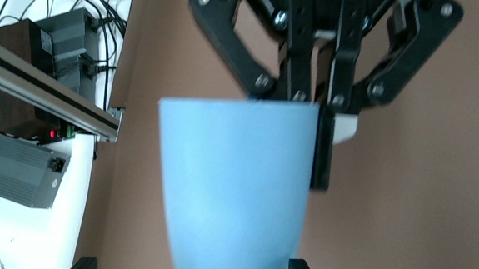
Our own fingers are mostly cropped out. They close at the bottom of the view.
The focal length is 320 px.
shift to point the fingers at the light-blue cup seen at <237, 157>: right by 2.0cm and up by 5.8cm
